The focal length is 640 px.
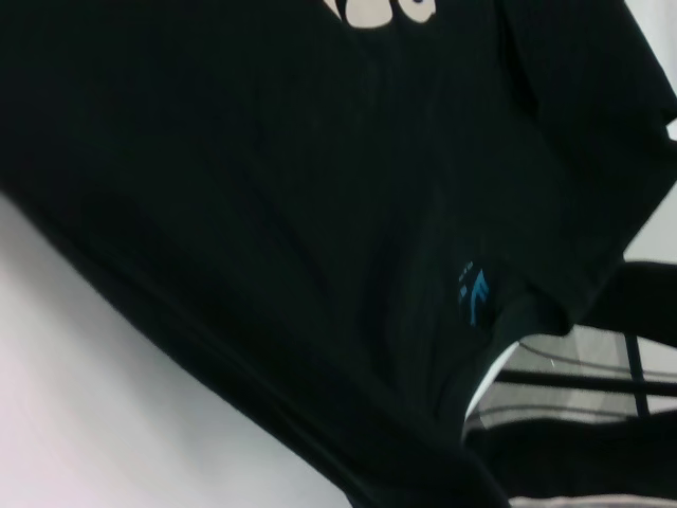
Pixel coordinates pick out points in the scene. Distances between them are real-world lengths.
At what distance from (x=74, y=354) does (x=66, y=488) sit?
1.25 inches

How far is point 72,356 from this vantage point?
0.158m

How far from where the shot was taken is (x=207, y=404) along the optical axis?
7.42 inches

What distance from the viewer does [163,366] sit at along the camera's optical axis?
6.98 inches

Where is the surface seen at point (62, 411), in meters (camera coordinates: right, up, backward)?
(-0.064, -0.037, -0.155)

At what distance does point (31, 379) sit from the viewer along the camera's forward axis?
15.0 centimetres

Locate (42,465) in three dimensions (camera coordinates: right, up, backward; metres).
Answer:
(-0.067, -0.048, -0.151)

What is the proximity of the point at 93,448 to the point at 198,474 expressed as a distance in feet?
0.115

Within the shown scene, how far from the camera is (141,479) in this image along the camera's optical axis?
0.170 metres

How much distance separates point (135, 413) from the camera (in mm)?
170

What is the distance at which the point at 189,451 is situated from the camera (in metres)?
0.183

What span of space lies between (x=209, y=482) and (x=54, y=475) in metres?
0.048

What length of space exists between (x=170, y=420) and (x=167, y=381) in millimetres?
11

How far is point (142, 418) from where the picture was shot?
17.2 centimetres

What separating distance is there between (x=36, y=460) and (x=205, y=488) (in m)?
0.052

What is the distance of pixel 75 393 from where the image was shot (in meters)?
0.158

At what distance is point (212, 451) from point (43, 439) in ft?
0.168

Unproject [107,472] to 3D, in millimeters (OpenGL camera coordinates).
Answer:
(-56, -54, -163)
